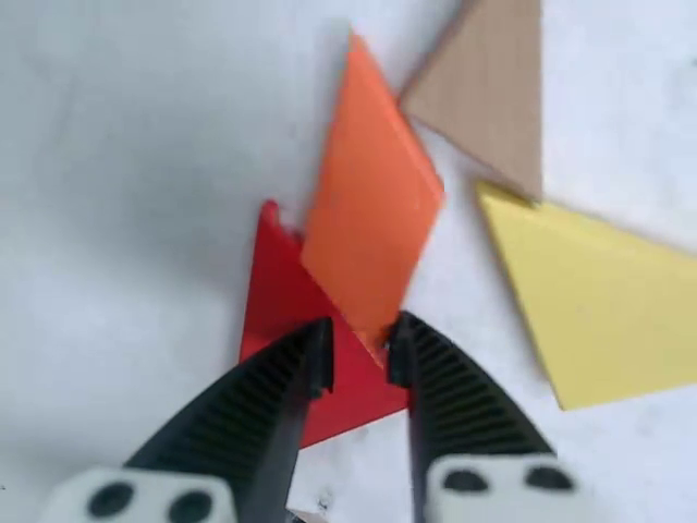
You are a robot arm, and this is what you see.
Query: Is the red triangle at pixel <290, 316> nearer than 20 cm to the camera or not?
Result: yep
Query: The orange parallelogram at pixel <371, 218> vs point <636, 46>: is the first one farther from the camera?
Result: yep
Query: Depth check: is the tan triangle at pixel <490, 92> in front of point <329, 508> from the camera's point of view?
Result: yep
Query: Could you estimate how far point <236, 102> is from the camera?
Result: 9 cm
